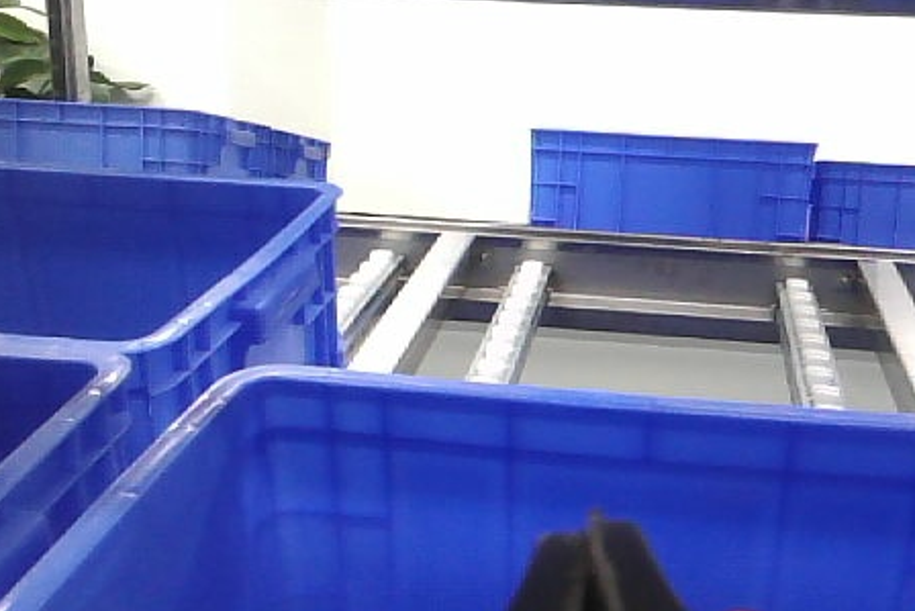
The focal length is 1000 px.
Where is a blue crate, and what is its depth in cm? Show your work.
Pixel: (613, 182)
Opposite edges: (532, 178), (809, 193)
Size in the image = sqrt((809 - 532)^2 + (193 - 178)^2) = 277 px
Physical size: about 41.9 cm
Depth = focal length * physical size / size in the image = 1000 * 41.9 / 277 = 151.3 cm
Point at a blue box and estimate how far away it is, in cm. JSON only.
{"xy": [282, 587], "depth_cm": 55.3}
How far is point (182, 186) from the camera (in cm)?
82.3
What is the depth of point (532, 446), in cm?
50.6
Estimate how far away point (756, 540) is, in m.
0.51
